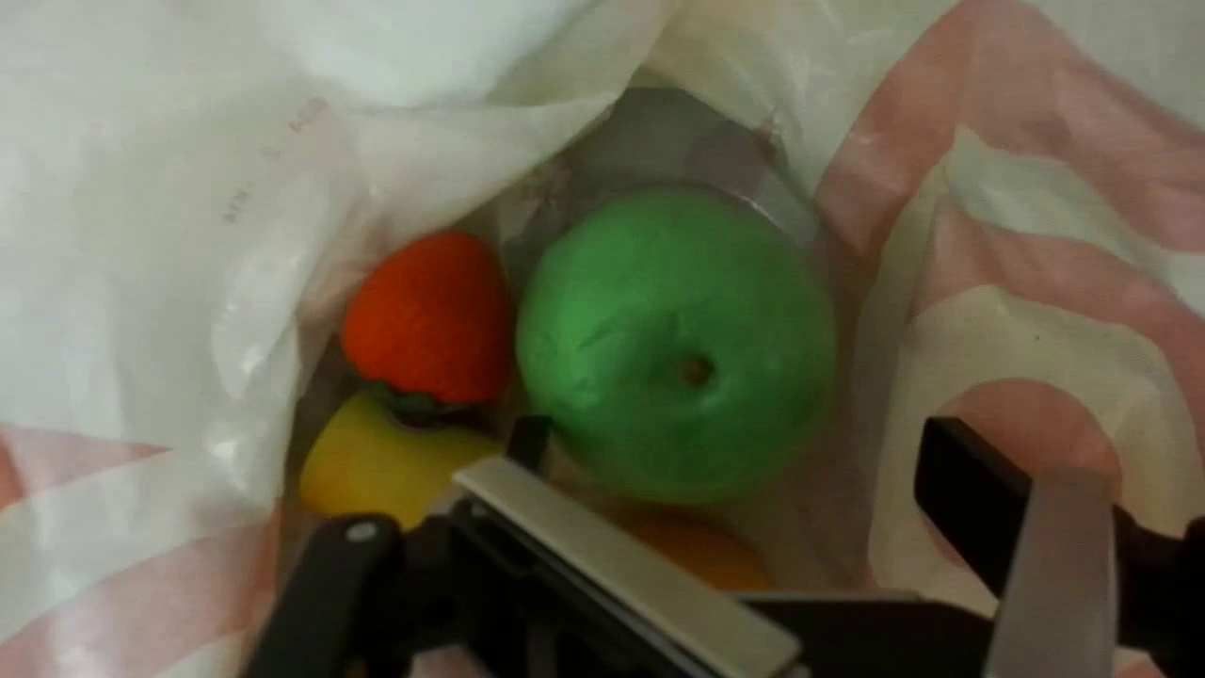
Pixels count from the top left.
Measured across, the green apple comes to 7.2 centimeters.
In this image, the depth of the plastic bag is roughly 16.9 centimeters.
